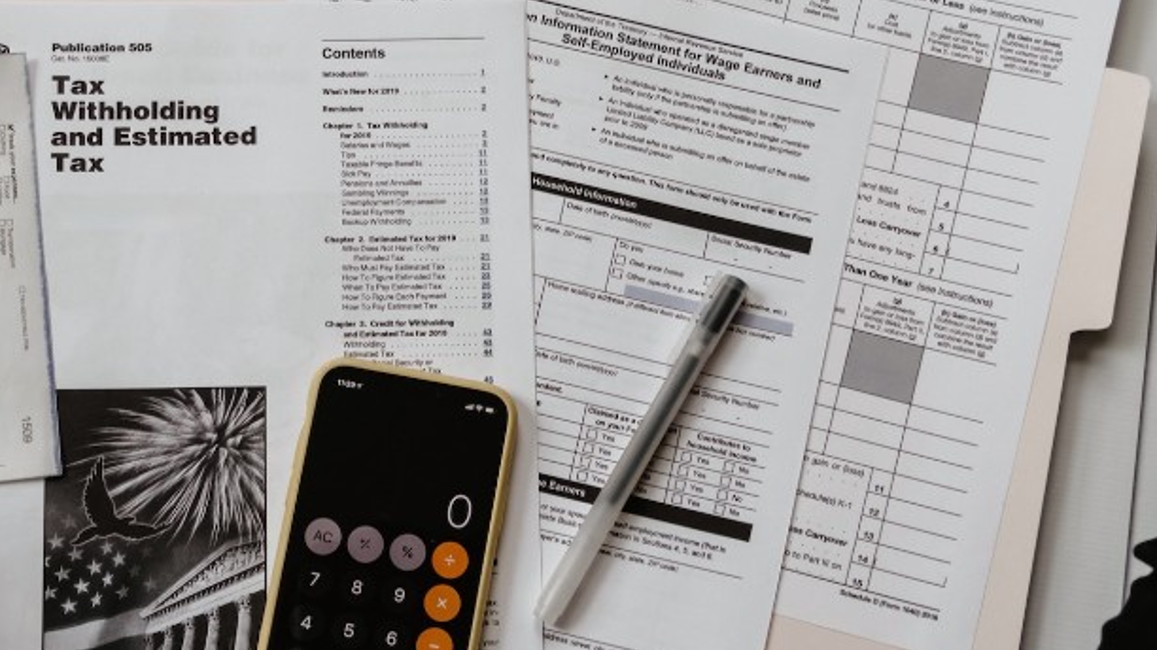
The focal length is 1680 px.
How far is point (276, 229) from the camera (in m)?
0.59
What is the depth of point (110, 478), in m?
0.58
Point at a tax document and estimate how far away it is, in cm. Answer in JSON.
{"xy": [214, 365], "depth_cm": 58.5}
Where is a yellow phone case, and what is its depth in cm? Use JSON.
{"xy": [481, 565], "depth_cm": 57.9}
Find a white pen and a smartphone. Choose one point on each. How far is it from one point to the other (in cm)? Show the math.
White pen: at (643, 444), depth ≈ 58.4 cm
Smartphone: at (379, 582), depth ≈ 57.6 cm
Difference across the image ≈ 10.3 cm
Depth difference = 58.4 - 57.6 = 0.8 cm
Total distance = √(difference across the image² + depth difference²) = √(10.3² + 0.8²) = 10.3 cm
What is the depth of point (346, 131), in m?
0.60
